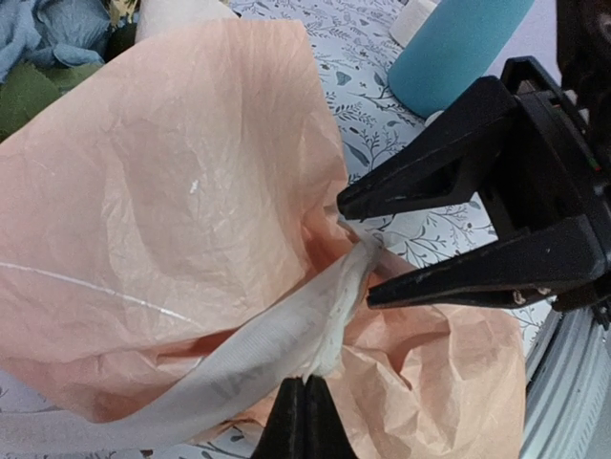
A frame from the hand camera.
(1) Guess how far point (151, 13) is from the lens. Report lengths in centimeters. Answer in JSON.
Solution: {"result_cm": 9.8}
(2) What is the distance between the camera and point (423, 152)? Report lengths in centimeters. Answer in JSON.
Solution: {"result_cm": 10.9}
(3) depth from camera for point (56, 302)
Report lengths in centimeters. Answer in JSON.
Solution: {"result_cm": 7.5}
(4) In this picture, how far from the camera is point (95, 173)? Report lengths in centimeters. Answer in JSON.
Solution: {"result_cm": 8.3}
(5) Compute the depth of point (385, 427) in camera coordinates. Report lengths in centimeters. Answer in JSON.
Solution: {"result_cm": 11.3}
